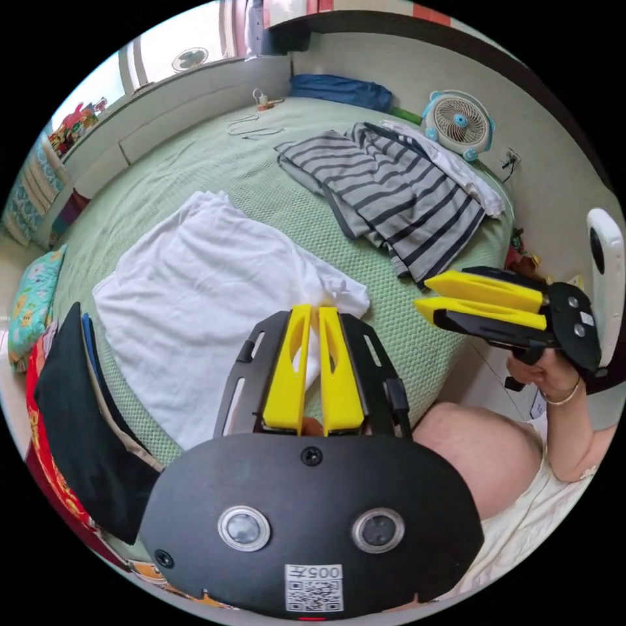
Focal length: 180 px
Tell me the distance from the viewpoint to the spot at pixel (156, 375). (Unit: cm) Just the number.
21.1
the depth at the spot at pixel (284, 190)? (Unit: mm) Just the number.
332
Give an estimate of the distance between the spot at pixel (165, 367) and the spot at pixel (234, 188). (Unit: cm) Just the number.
38.8
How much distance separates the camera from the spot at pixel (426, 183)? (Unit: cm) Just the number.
30.3
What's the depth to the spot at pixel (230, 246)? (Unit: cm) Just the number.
25.7
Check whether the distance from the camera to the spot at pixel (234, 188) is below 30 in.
yep
